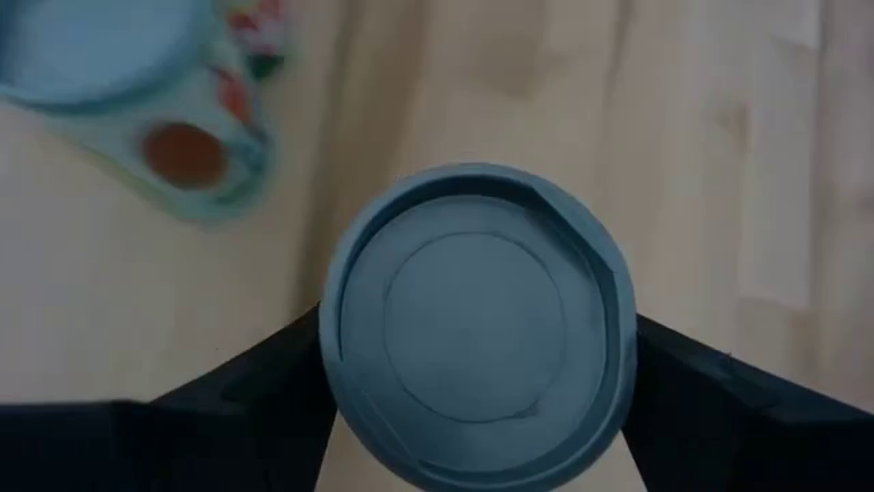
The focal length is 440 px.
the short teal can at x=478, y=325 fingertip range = 0.02m
